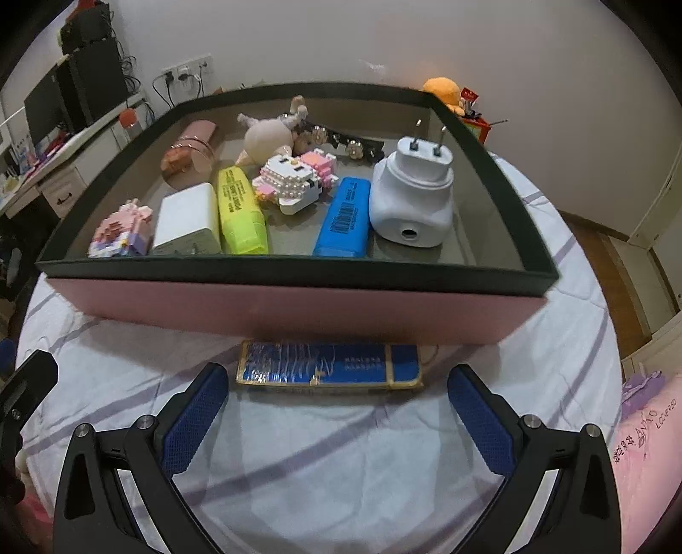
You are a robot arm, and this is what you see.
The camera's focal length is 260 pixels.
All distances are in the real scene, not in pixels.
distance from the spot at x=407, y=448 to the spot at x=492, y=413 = 0.044 m.
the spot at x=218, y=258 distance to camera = 0.076 m.
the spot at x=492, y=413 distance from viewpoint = 0.070 m.
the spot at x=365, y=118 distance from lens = 0.226 m.
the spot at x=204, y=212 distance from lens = 0.139 m.
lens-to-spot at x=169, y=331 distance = 0.124 m.
